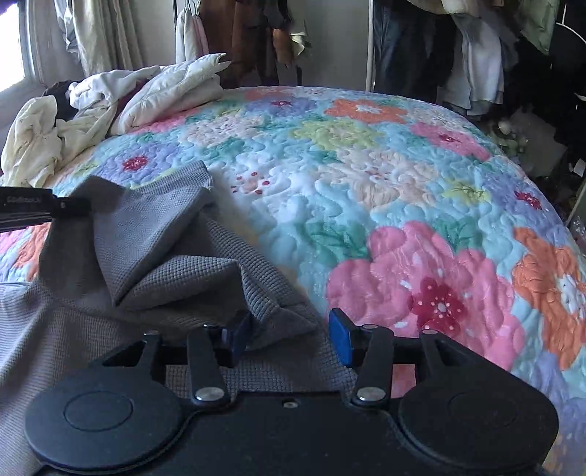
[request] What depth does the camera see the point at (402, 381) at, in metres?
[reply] It's 0.129 m away.
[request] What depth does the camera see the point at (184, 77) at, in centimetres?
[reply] Its depth is about 47.5 cm.
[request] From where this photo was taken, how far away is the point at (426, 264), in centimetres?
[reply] The depth is 19.6 cm.
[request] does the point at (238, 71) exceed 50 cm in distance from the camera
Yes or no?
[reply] Yes
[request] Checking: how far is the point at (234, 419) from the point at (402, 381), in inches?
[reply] About 4.5 in apart.
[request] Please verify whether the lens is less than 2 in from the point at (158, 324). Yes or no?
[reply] No
